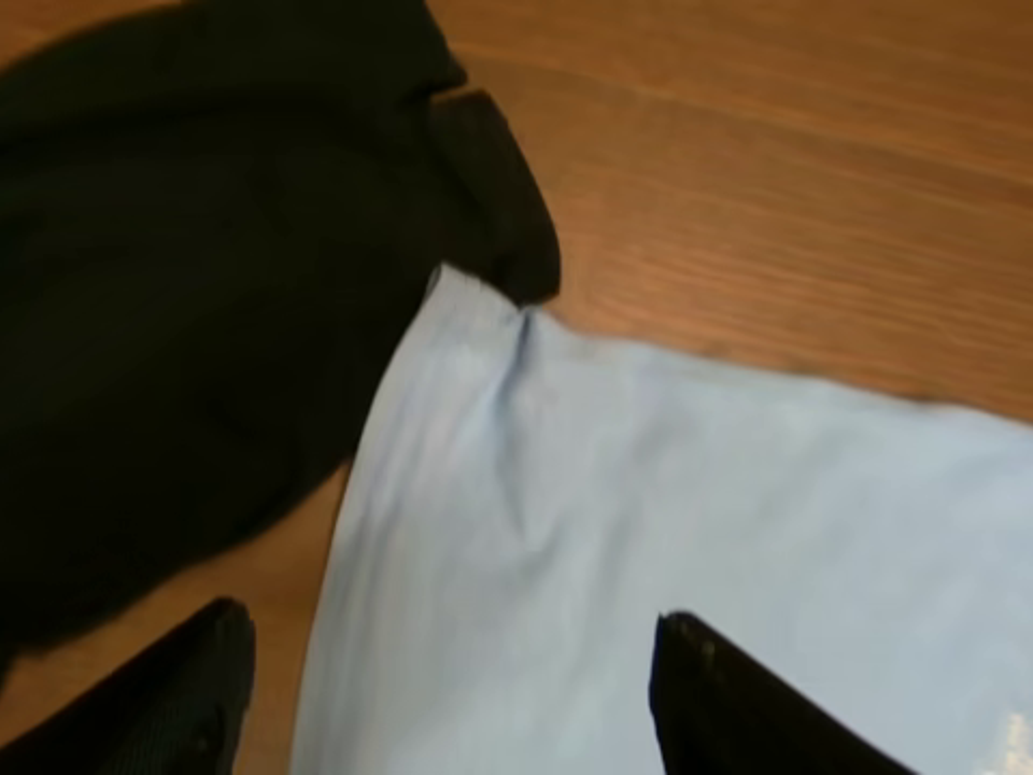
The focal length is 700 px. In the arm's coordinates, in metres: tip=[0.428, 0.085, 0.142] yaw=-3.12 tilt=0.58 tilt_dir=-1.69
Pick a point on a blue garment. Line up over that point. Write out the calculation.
Blue garment: at (607, 483)
Where the gripper would land: (414, 538)
Gap right in the image: about 0.068 m
Gap up in the image: about 0.020 m
Image right, in the arm's axes = (cos(yaw), sin(yaw)) = (cos(-3.12), sin(-3.12)) = (-1.000, -0.022)
Image up, in the arm's axes = (-sin(yaw), cos(yaw)) = (0.022, -1.000)
Move = gap right * image right + gap up * image up = 0.068 * (-1.000, -0.022) + 0.020 * (0.022, -1.000) = (-0.068, -0.021) m
New position = tip + move = (0.428, 0.085) + (-0.068, -0.021) = (0.360, 0.064) m
Distance to move = sqrt((-0.068)^2 + (-0.021)^2) = 0.071 m
Lined up to begin with (within 0.02 m)? 0.071 >= 0.02, so no
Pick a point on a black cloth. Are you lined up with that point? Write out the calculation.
Black cloth: at (100, 272)
Where the gripper would land: (414, 538)
Gap right in the image: about -0.100 m
Gap up in the image: about 0.083 m
Image right, in the arm's axes = (cos(yaw), sin(yaw)) = (cos(-3.12), sin(-3.12)) = (-1.000, -0.022)
Image up, in the arm's axes = (-sin(yaw), cos(yaw)) = (0.022, -1.000)
Move = gap right * image right + gap up * image up = -0.100 * (-1.000, -0.022) + 0.083 * (0.022, -1.000) = (0.102, -0.081) m
New position = tip + move = (0.428, 0.085) + (0.102, -0.081) = (0.530, 0.004) m
Distance to move = sqrt(0.102^2 + (-0.081)^2) = 0.130 m
Lined up (within 0.02 m)? 0.130 >= 0.02, so no
